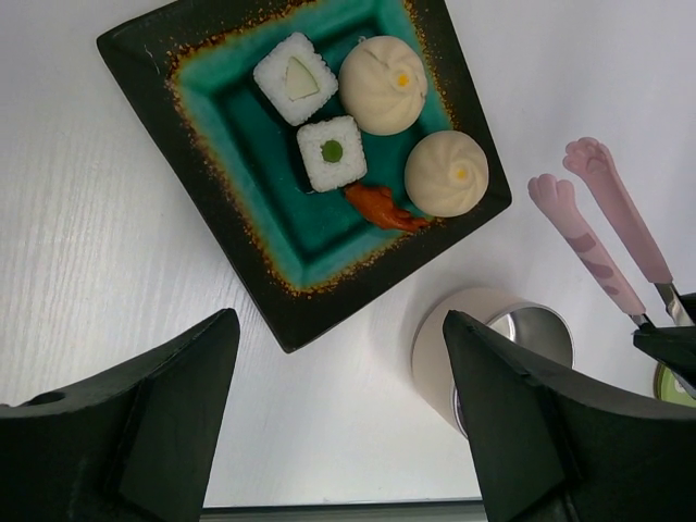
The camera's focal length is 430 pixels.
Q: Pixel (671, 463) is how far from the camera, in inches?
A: Pixel (671, 463) sits 2.0 inches from the camera.
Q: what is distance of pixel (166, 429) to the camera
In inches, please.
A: The estimated depth of pixel (166, 429) from the camera is 3.5 inches.
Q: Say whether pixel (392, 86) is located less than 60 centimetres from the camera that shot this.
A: yes
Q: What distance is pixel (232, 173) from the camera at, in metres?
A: The depth of pixel (232, 173) is 0.252 metres.
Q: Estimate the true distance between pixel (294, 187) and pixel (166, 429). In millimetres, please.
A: The distance of pixel (294, 187) from pixel (166, 429) is about 204 millimetres.
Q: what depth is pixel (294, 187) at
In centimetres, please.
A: Looking through the camera, pixel (294, 187) is about 27.5 centimetres away.
